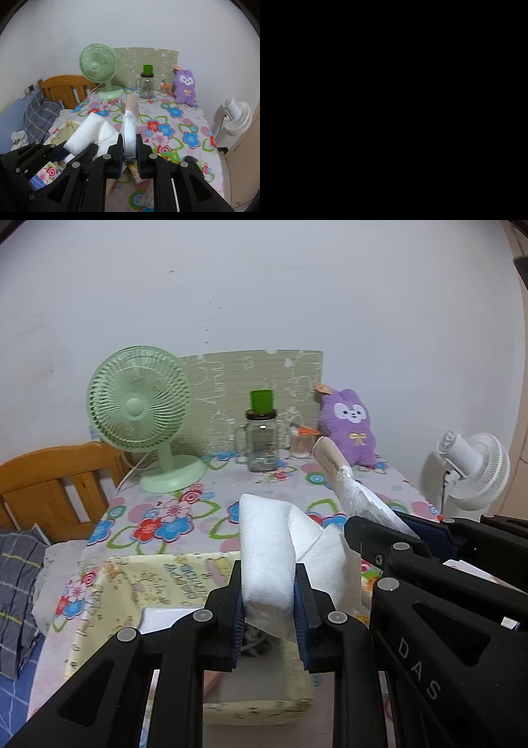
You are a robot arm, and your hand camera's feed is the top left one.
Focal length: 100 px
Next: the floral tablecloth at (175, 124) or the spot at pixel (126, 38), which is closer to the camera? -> the floral tablecloth at (175, 124)
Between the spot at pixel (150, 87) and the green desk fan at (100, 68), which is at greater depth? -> the spot at pixel (150, 87)
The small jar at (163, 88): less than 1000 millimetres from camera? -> yes
